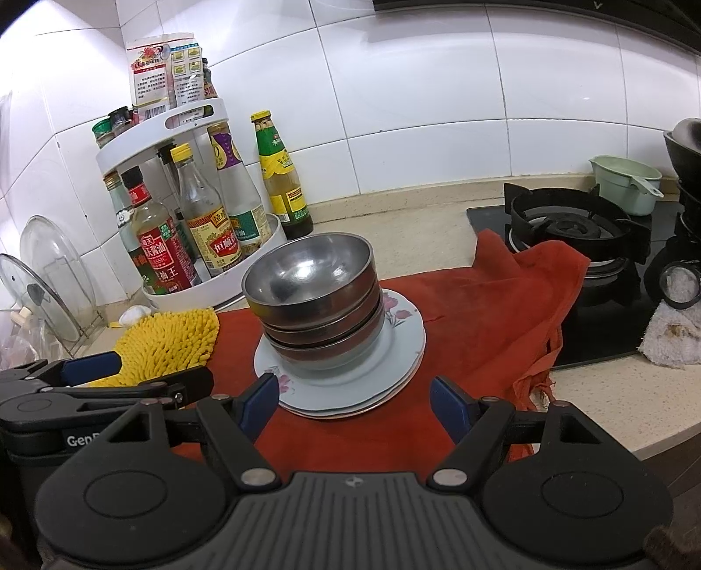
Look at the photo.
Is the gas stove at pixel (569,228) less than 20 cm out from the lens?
No.

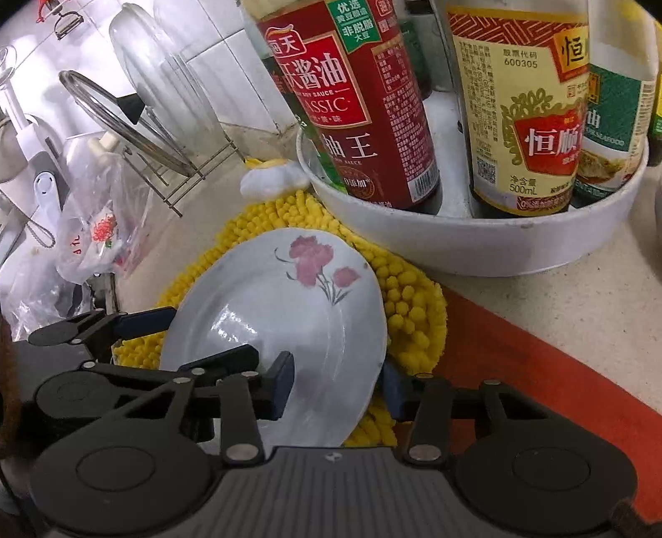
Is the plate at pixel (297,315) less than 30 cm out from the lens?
Yes.

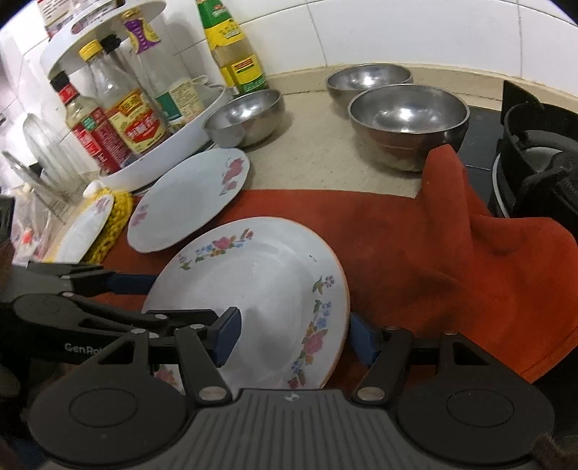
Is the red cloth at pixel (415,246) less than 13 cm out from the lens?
No.

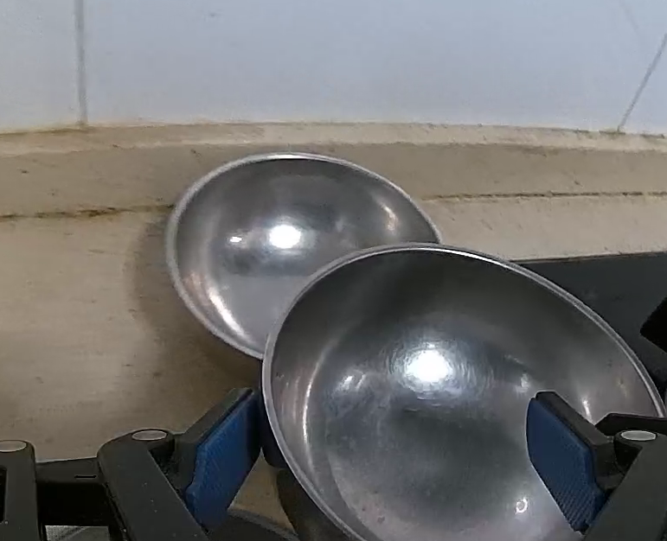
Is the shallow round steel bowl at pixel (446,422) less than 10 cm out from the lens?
No.

